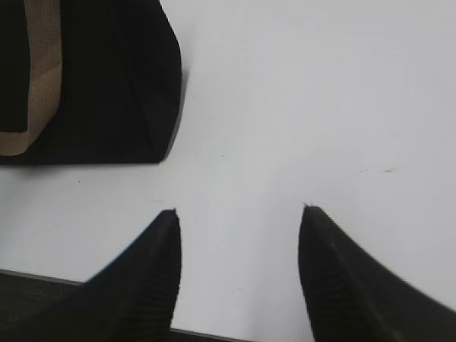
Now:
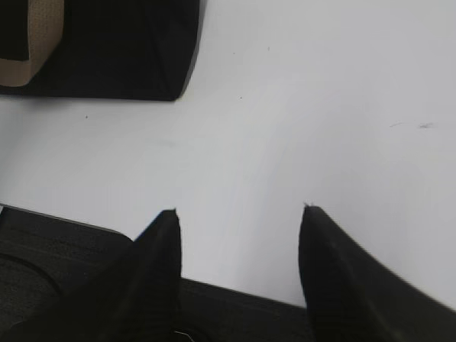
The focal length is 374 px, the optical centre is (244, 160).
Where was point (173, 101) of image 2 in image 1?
[158, 163]
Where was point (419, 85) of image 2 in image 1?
[379, 136]
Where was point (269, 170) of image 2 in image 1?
[249, 219]
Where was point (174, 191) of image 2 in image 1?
hidden
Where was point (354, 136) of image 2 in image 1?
[326, 183]
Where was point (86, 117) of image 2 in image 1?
[77, 181]
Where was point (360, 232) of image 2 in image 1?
hidden
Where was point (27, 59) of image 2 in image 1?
[25, 129]
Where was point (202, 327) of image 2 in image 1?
out of view
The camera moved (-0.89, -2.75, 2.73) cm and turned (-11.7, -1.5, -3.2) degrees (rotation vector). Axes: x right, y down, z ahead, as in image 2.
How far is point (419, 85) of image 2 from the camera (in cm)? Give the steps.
In image 1: (379, 136)
Lens distortion: small
With the camera's turn undone = (379, 136) rotated by (11.7, 1.5, 3.2) degrees = (398, 65)
Parallax in x = 398 - 419 = -21 px
Pixels from centre = 398 - 244 = 154 px
Depth = (focal length × move right - pixels from centre × move ahead) / parallax = (374 × (-0.89) - 154 × 2.73) / (-21) = (-332.86 - 420.42) / (-21) = -753.28 / (-21) = 35.9 cm
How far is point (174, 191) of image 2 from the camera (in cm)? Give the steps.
In image 1: hidden, so can't triangulate
Depth ≈ 35.1 cm
